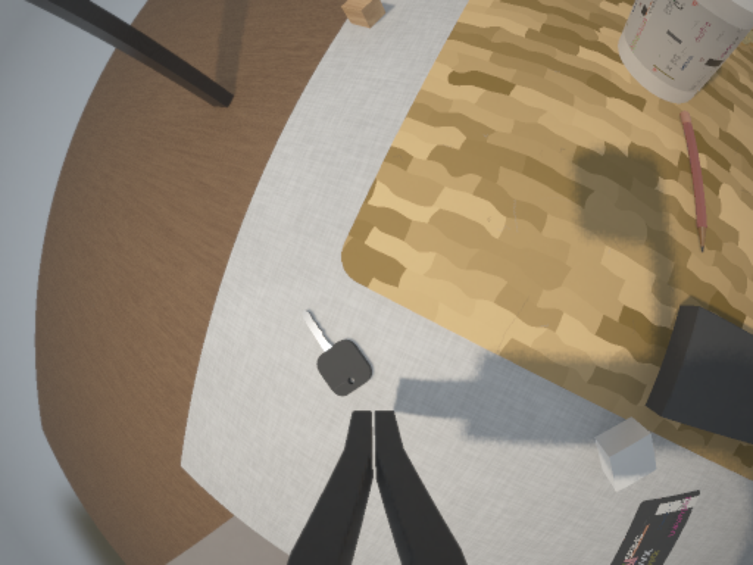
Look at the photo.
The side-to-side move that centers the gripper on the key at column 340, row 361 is 0.02m left.
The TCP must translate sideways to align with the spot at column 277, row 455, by 0.06m left.
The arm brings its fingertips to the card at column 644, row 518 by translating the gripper 0.17m right, 0.07m down and 0.05m back.
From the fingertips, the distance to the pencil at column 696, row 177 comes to 0.22m.
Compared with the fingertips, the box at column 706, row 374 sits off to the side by 0.16m right.
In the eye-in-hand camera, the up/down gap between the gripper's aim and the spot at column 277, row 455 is 0.06m down.
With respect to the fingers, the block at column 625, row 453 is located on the right.
